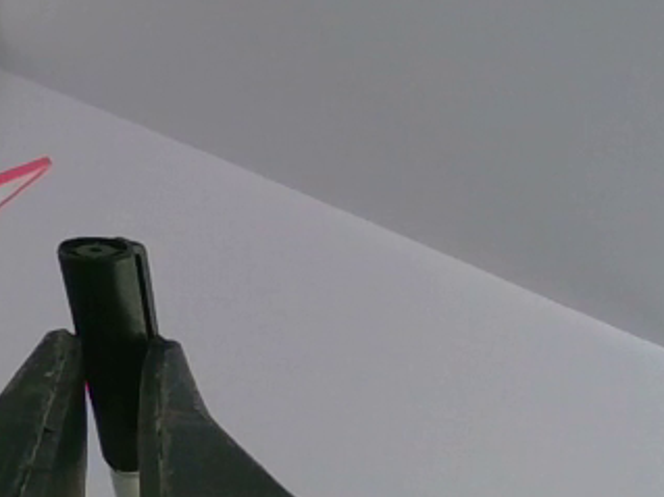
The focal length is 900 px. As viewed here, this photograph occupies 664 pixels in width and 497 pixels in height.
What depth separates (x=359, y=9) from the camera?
2.592 feet

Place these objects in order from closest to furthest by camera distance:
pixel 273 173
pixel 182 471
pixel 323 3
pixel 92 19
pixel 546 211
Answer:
pixel 182 471, pixel 323 3, pixel 92 19, pixel 546 211, pixel 273 173

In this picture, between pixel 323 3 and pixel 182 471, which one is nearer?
pixel 182 471

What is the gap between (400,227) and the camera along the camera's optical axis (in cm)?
108.1

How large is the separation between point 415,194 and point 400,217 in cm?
5.3

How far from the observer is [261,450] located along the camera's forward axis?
960 millimetres

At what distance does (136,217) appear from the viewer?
101.0 centimetres

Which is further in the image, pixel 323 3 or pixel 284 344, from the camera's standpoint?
pixel 284 344

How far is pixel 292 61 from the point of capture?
2.867ft

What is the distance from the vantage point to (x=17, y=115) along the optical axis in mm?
1005

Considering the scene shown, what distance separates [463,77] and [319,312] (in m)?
0.329

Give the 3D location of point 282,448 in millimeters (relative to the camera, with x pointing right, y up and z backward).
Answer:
(-56, -213, -969)

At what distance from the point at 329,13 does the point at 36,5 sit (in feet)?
1.044

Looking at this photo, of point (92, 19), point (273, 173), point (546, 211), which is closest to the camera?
point (92, 19)

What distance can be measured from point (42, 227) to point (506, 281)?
546 millimetres

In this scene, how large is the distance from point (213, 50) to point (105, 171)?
8.61 inches

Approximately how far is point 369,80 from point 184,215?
28.4cm

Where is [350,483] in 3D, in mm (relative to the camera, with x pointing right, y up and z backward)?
(16, -250, -980)

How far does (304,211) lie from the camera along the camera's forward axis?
108.0cm

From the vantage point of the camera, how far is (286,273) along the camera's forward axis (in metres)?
1.044

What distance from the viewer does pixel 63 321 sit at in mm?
936

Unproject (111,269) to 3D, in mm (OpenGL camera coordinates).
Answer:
(-33, -3, -133)
